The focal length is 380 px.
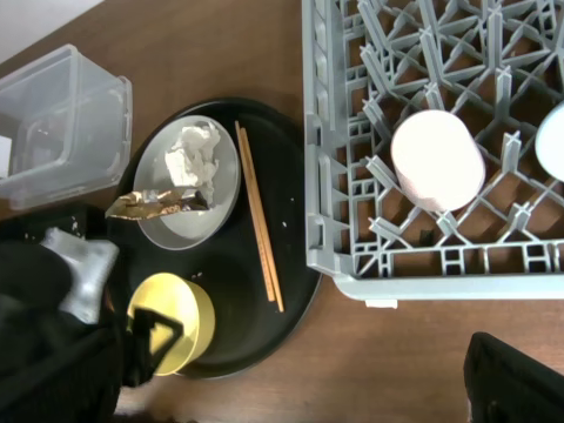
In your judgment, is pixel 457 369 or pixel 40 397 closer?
pixel 40 397

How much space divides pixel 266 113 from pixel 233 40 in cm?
15.5

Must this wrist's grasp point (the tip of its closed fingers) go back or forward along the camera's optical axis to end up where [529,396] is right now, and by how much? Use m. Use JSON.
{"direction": "back", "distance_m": 0.026}

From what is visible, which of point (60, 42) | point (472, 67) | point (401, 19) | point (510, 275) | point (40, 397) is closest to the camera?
point (40, 397)

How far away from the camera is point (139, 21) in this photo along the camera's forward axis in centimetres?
67.5

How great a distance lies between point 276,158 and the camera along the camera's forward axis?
0.479m

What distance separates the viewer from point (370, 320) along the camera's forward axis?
1.290 feet

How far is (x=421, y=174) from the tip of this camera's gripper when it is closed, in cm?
22.9

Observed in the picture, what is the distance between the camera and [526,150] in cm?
33.8

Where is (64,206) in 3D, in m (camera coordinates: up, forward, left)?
(0.009, 0.662, 0.374)

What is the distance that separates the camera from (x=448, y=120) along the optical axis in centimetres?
28.3

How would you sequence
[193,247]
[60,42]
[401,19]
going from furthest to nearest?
[60,42], [193,247], [401,19]

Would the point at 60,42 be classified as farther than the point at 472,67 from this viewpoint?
Yes

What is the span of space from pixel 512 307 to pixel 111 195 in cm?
57.4

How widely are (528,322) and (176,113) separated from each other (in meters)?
0.503

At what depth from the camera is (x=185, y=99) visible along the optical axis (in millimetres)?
585

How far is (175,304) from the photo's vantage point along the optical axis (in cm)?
49.2

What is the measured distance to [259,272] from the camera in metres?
0.463

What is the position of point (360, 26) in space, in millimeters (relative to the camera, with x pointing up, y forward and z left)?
(215, 439, -91)

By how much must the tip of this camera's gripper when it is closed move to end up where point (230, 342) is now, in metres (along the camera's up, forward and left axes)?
(-0.125, 0.371, 0.064)

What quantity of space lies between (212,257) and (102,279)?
184mm

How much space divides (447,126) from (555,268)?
0.158 m

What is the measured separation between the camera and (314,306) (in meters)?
0.426

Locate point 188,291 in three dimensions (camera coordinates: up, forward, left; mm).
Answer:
(-98, 469, 114)

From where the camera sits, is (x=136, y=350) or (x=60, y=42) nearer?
(x=136, y=350)

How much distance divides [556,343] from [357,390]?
0.186 m

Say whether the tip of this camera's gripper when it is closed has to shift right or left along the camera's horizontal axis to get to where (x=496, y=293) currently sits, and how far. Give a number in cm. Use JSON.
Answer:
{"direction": "right", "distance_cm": 17.9}
